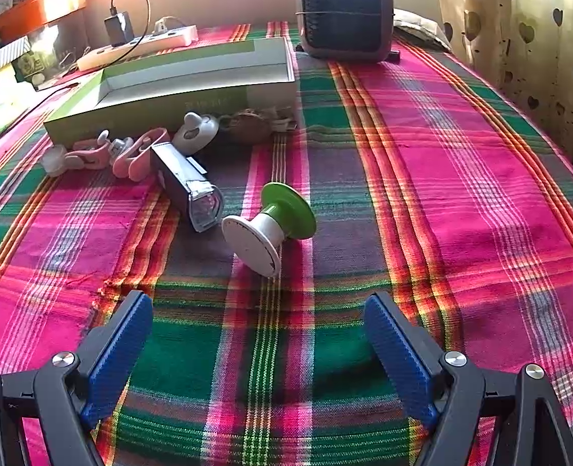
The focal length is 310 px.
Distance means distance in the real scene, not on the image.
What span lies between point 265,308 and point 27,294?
145 millimetres

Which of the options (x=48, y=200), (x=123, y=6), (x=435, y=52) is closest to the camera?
(x=48, y=200)

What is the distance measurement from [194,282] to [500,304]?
15.1 centimetres

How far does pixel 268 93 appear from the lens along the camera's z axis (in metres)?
0.218

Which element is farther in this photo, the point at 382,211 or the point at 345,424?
the point at 382,211

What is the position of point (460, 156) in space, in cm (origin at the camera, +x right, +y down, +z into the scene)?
(13.2, -5.4, 20.3)

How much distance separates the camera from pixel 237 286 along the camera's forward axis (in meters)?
0.142

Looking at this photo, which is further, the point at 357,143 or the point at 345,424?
the point at 357,143

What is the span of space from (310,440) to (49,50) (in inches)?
32.04

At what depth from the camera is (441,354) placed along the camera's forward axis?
7.7cm

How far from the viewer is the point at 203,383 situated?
0.112 meters

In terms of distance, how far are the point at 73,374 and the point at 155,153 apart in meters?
0.148

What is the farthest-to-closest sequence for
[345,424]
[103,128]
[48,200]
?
1. [103,128]
2. [48,200]
3. [345,424]

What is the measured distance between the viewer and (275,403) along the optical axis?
0.107 m

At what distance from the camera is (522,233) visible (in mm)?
149

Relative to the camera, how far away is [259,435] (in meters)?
0.098

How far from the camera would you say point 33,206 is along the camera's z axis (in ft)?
0.628

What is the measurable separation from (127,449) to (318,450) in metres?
0.074

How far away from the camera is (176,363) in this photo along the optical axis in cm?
11.7

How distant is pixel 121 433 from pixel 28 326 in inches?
3.43

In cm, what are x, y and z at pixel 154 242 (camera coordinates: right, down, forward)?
(-7.3, 0.6, 16.3)

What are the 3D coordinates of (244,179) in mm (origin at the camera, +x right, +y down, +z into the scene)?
(-27, -34, 196)

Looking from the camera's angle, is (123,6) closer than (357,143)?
No
